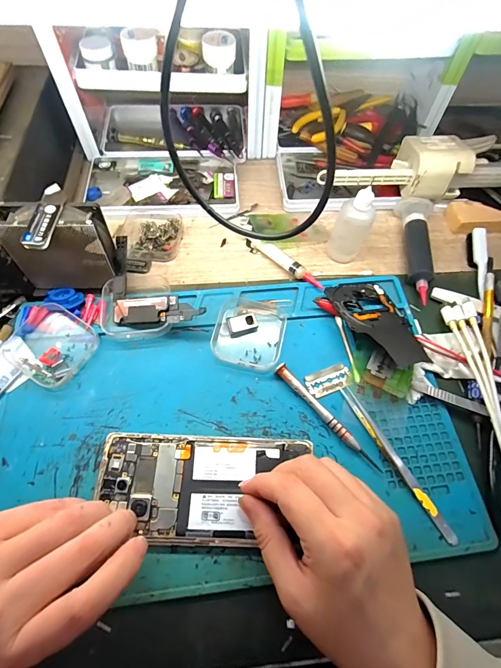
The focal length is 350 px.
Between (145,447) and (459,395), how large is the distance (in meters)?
0.275

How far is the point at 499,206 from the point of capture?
40.5 cm

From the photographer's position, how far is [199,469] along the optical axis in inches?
10.49

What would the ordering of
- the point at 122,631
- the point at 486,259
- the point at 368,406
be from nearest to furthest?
1. the point at 122,631
2. the point at 368,406
3. the point at 486,259

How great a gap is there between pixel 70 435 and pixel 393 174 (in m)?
0.415

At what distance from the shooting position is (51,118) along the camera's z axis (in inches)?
15.67

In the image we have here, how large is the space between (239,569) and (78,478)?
0.138 metres

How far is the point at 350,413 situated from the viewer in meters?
0.300

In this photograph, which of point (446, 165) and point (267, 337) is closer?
point (267, 337)

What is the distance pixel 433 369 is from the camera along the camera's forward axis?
0.317 metres

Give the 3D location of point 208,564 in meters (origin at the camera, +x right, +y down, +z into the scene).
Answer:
(-0.030, 0.162, 0.245)

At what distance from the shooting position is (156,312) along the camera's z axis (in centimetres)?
31.5

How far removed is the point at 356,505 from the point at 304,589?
0.184ft

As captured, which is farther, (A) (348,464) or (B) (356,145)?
(B) (356,145)

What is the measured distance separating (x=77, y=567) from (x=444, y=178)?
46.2 cm

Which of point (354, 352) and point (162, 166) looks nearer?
point (354, 352)

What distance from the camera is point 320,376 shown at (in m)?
0.314

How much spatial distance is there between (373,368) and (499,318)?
0.143 meters

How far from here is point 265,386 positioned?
0.309 m

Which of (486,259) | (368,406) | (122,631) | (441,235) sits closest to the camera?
(122,631)

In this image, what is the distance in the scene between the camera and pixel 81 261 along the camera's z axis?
1.058 feet

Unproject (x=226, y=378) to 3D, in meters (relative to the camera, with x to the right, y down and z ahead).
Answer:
(-0.022, 0.040, 0.311)

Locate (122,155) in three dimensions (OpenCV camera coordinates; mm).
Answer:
(-164, -228, 445)
